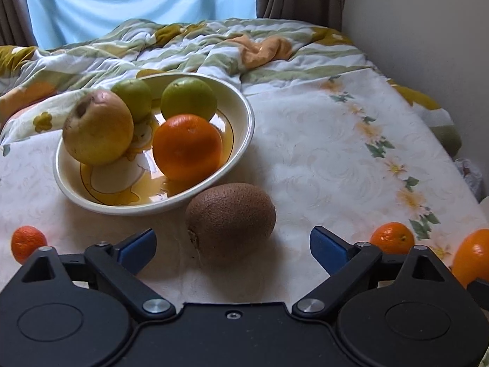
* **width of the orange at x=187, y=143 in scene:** 5 cm
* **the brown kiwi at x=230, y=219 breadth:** 6 cm
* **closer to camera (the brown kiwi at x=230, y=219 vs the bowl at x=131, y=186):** the brown kiwi
